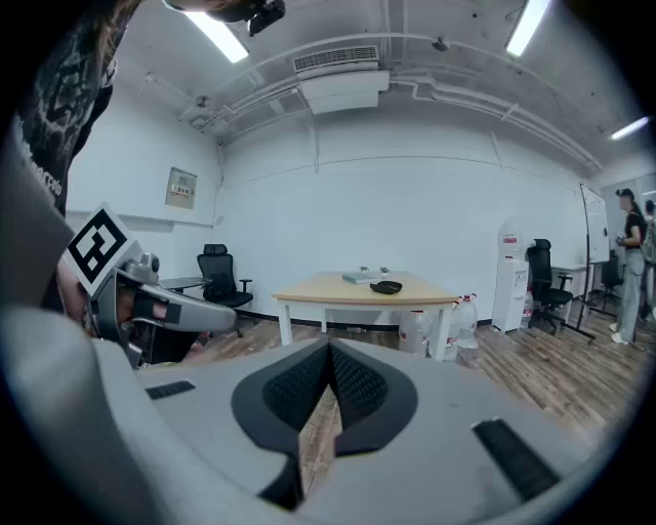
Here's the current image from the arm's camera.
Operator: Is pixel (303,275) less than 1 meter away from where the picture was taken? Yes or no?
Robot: No.
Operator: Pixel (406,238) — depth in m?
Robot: 1.68 meters.
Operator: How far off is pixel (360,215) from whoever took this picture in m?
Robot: 1.80 meters.
